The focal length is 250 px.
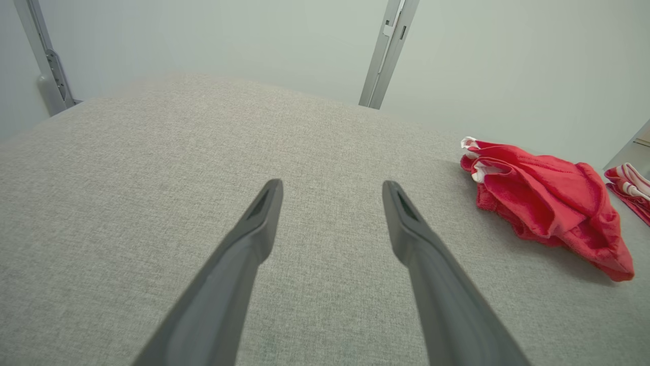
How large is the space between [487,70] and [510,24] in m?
0.128

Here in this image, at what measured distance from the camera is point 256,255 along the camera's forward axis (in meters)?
0.077

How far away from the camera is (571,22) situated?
0.655 metres

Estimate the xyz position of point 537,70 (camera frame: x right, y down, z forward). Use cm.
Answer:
(64.7, -31.4, 73.6)

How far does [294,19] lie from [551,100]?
85.3 cm

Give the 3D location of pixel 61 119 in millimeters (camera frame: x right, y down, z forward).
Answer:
(-316, -64, 281)

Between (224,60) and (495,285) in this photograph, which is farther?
(224,60)

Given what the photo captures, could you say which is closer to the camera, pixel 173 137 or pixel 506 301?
pixel 506 301

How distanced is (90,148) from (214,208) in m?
0.154

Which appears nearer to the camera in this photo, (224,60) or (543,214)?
(543,214)

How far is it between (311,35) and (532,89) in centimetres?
71.3

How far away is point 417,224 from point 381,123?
35.9 centimetres

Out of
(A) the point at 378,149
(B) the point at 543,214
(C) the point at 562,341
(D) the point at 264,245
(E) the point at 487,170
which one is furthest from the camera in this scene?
(A) the point at 378,149

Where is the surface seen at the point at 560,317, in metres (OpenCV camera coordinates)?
(0.201, 0.124, 0.201)

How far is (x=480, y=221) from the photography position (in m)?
0.265

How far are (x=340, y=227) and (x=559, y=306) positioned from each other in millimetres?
206

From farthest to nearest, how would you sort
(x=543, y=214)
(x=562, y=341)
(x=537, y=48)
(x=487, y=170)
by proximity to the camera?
(x=537, y=48) → (x=487, y=170) → (x=543, y=214) → (x=562, y=341)

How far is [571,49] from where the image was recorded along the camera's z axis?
2.276ft

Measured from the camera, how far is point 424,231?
0.253 ft

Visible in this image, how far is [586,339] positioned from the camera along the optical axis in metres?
0.192

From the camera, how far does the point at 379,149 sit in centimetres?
33.7

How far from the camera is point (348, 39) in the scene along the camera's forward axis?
27.91 inches

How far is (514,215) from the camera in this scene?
261mm
